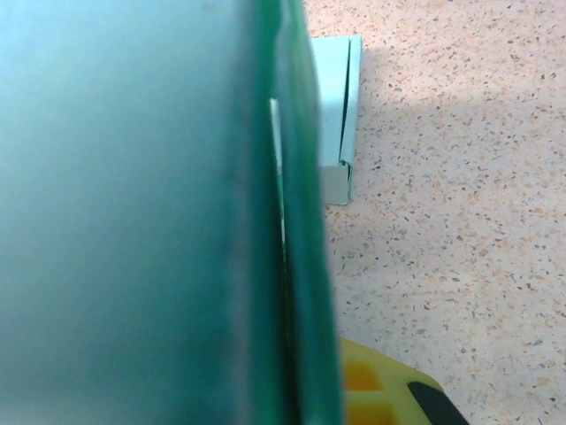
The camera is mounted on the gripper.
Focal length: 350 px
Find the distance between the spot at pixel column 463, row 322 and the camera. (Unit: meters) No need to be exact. The spot at pixel column 463, row 322 sits about 0.17 meters away.
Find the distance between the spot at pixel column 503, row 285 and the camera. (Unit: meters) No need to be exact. The spot at pixel column 503, row 285 sits about 0.18 meters away.
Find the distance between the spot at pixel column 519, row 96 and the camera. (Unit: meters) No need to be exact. The spot at pixel column 519, row 96 sits about 0.23 meters away.
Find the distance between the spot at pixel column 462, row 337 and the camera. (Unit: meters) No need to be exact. The spot at pixel column 462, row 337 sits about 0.17 meters away.
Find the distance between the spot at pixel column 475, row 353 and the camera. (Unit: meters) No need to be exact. The spot at pixel column 475, row 353 sits about 0.17 meters away.
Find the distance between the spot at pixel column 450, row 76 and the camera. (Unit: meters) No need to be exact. The spot at pixel column 450, row 76 sits about 0.25 meters away.
